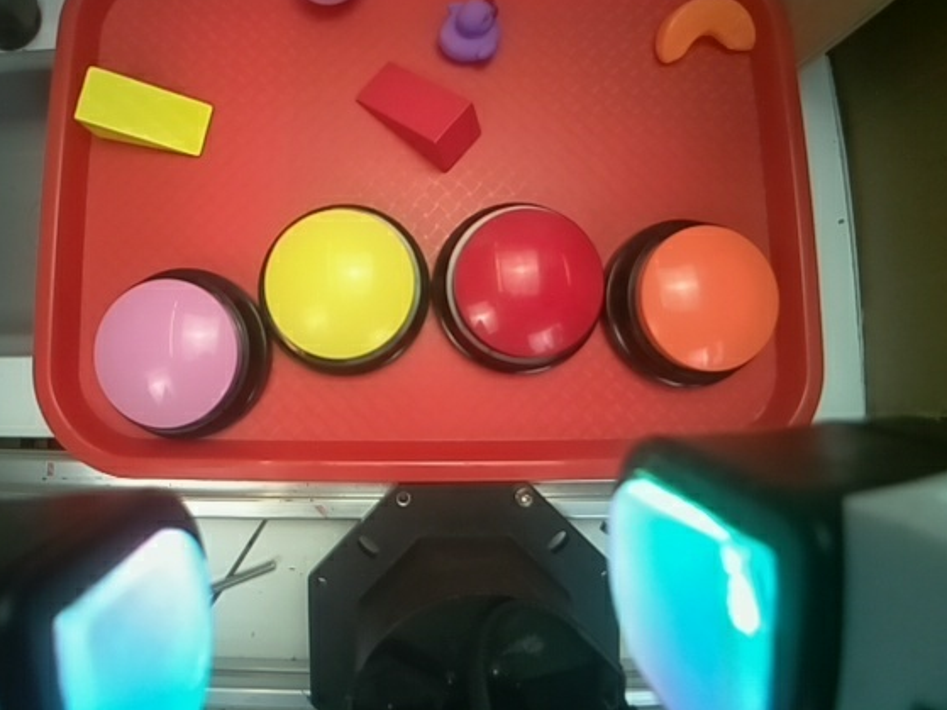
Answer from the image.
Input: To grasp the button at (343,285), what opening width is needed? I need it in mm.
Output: About 76 mm.
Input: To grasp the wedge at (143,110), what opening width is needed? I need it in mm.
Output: About 32 mm.
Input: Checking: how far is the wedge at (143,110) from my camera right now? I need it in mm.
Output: About 285 mm.
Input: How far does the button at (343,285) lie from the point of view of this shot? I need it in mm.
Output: About 258 mm.
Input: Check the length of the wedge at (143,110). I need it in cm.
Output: About 6.6 cm.
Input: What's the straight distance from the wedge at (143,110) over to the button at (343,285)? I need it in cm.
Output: About 14.6 cm.
